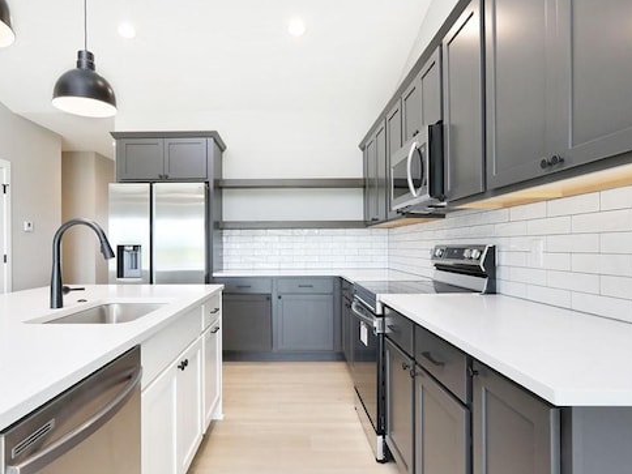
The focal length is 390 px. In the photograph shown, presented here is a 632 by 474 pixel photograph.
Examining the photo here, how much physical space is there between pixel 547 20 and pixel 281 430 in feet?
8.04

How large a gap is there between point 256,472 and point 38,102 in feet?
17.1

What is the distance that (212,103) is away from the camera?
4549 mm

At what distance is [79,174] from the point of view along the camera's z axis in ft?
22.7

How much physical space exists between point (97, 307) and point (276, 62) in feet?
10.1

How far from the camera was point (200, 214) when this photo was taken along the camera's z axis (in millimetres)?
3828

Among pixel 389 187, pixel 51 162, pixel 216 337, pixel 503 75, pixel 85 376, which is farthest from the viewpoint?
pixel 51 162

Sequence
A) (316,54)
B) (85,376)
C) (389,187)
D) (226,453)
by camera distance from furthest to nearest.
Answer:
(316,54) → (389,187) → (226,453) → (85,376)

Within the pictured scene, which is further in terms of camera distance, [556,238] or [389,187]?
[389,187]

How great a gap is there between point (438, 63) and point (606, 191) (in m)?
1.11

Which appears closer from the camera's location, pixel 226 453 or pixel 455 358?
pixel 455 358

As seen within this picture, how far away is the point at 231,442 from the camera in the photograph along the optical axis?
7.55ft

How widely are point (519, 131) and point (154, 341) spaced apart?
4.98ft

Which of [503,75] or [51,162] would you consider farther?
[51,162]

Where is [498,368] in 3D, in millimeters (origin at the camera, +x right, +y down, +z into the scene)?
(420, 306, 905)

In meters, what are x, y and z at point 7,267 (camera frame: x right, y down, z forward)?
(-4.00, 0.39, 4.91)

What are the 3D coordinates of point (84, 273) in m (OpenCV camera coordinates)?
(-4.14, 0.66, 6.81)

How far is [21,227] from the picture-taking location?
5190mm

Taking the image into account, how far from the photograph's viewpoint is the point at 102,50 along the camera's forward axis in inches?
153

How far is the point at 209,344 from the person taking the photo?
2.35 meters

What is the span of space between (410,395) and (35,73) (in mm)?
5120

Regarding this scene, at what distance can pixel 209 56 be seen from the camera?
396 centimetres

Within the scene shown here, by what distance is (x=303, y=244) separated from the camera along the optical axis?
4525 mm
